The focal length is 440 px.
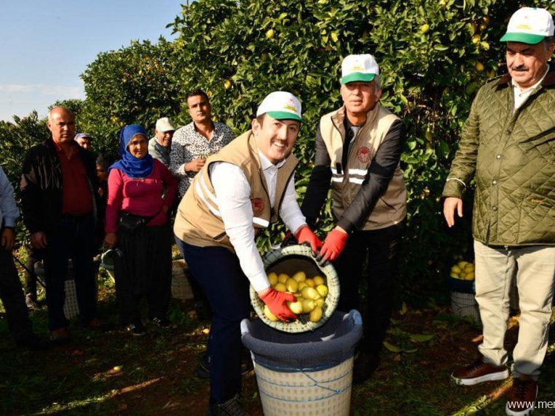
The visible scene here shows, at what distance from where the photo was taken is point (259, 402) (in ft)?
11.8

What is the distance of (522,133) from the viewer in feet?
9.33

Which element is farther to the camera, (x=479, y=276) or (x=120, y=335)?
(x=120, y=335)

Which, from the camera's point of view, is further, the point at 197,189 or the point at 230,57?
the point at 230,57

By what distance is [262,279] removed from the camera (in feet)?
8.87

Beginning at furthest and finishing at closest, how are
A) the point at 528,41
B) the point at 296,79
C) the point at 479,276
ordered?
the point at 296,79
the point at 479,276
the point at 528,41

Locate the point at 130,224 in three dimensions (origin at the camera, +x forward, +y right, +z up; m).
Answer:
(4.78, -1.58, -0.18)

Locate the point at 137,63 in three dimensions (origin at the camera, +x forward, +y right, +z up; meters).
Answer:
(11.32, -3.55, 3.67)

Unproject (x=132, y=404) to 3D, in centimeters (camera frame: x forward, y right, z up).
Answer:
(374, -121, -164)

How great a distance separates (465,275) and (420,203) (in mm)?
1023

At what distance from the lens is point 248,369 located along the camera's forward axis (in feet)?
13.4

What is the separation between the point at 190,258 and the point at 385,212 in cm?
151

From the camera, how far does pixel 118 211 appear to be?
4832 mm

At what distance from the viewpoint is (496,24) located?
4.25 metres

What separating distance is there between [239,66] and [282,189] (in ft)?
7.73

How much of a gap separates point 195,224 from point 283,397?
1267 millimetres

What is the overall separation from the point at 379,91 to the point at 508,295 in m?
1.80

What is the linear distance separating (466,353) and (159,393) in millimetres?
2816

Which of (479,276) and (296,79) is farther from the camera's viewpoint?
(296,79)

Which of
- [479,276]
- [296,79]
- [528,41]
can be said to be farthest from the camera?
[296,79]

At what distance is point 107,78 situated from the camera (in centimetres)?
1101

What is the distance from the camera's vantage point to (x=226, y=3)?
524 centimetres

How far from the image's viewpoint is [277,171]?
9.87 ft
